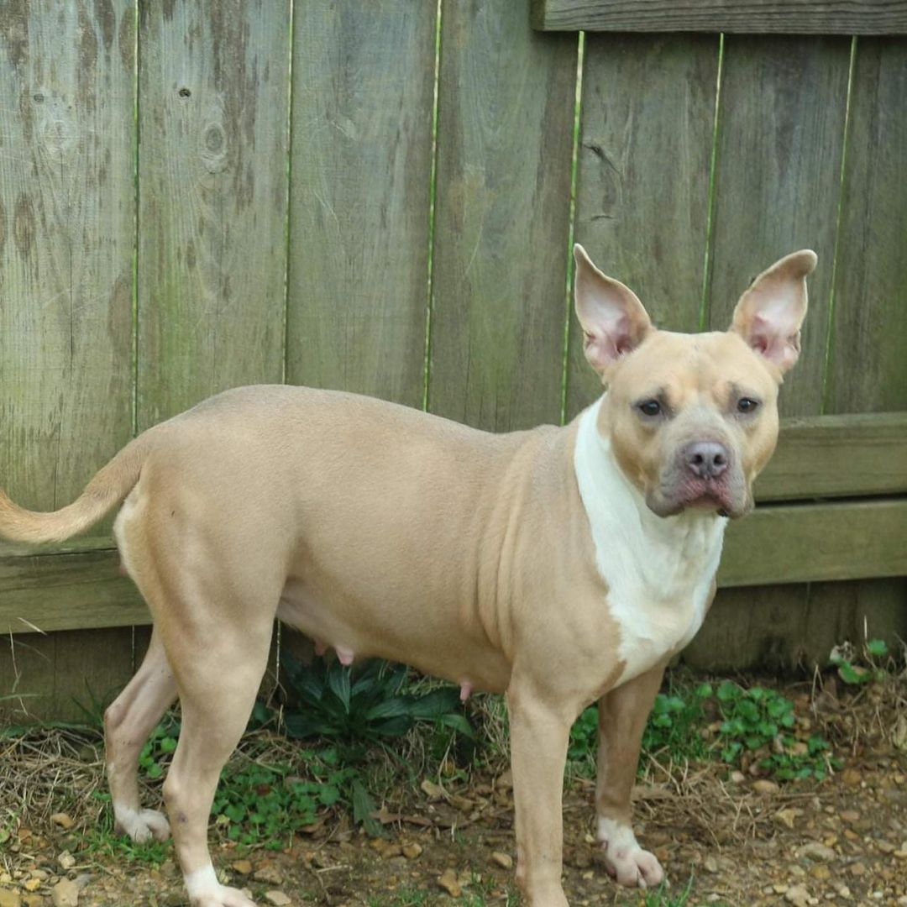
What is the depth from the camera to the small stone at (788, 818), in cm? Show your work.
Edges: (775, 813), (794, 825)
Real size across the view: about 7.1 cm
Size in pixels = sqrt((794 - 775)^2 + (825 - 813)^2) = 22 px
Focal length: about 1450 px
Depth = focal length * real size / size in pixels = 1450 * 7.1 / 22 = 468.0 cm
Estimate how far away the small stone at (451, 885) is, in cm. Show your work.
Edges: (451, 869), (451, 896)
Real size across the view: about 7.7 cm
Size in pixels = 896 - 869 = 27 px
Depth = focal length * real size / size in pixels = 1450 * 7.7 / 27 = 413.5 cm
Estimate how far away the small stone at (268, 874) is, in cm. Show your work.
Edges: (253, 876), (282, 876)
Real size across the view: about 8.2 cm
Size in pixels = 282 - 253 = 29 px
Depth = focal length * real size / size in pixels = 1450 * 8.2 / 29 = 410.0 cm
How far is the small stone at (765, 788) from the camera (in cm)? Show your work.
Edges: (751, 784), (779, 790)
Real size across the view: about 9.0 cm
Size in pixels = sqrt((779 - 751)^2 + (790 - 784)^2) = 29 px
Depth = focal length * real size / size in pixels = 1450 * 9.0 / 29 = 450.0 cm
